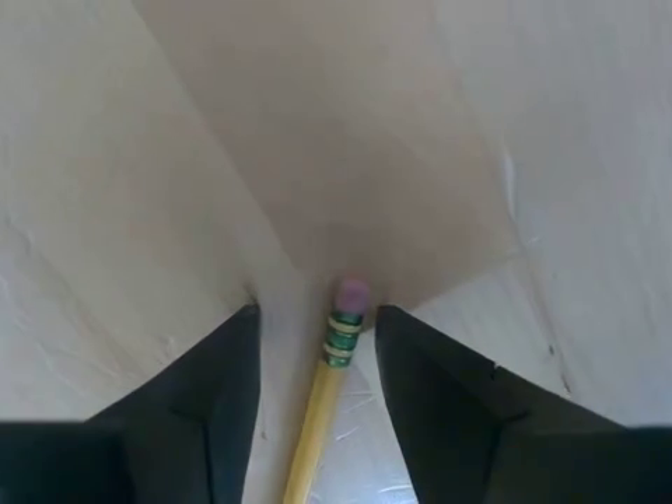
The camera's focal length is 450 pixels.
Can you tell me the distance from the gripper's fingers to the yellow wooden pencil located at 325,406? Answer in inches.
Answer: around 0.8 in
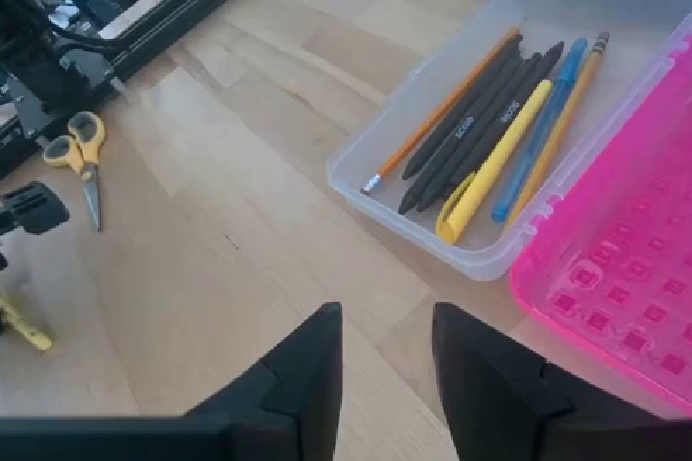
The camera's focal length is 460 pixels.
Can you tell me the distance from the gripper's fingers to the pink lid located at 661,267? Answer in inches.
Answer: around 7.0 in
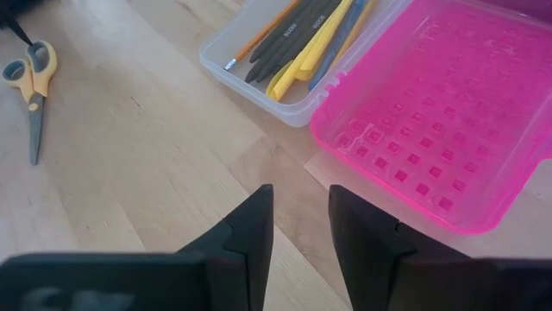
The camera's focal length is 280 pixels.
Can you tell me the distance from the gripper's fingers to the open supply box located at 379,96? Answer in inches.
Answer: around 6.6 in
